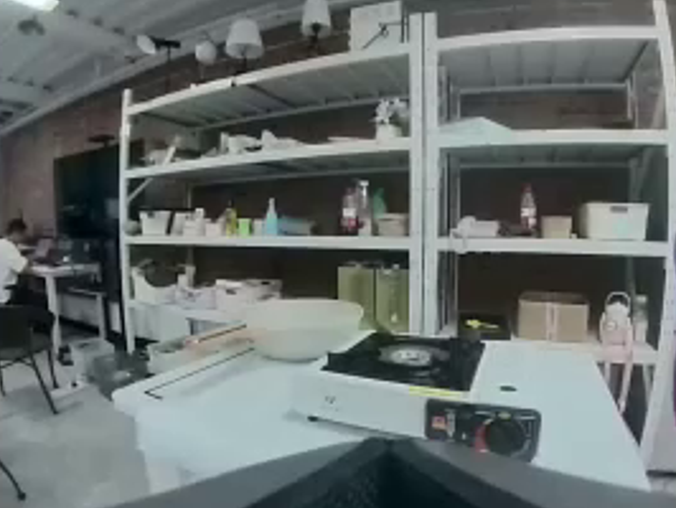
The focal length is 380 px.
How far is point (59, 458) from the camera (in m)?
1.480
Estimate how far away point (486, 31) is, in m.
2.064
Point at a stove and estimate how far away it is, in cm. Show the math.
Pixel: (382, 382)
Edges: (297, 377), (469, 390)
Size in the image = sqrt((469 - 297)**2 + (390 - 377)**2) = 172 px
Actual size ~ 23.8 cm
Distance = focal length * actual size / size in the image = 380 * 23.8 / 172 = 52.6 cm
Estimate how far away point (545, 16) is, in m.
1.936
